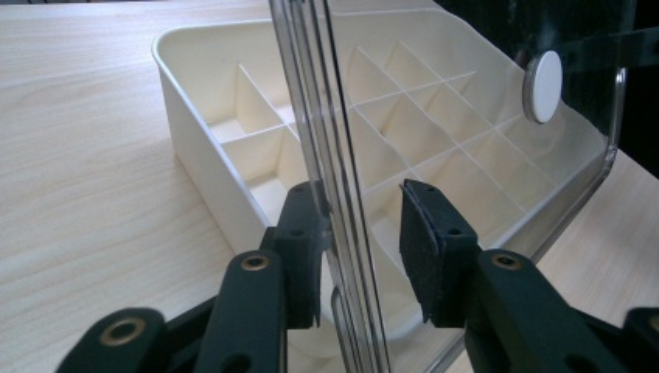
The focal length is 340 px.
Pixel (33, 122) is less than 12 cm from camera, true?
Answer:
nope
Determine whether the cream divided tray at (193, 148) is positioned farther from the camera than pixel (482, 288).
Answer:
yep
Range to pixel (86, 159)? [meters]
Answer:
about 0.209 m
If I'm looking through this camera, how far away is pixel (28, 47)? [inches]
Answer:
about 9.6 in
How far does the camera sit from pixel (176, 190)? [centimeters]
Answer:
about 21.7 cm
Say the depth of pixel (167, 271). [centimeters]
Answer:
about 18.6 cm
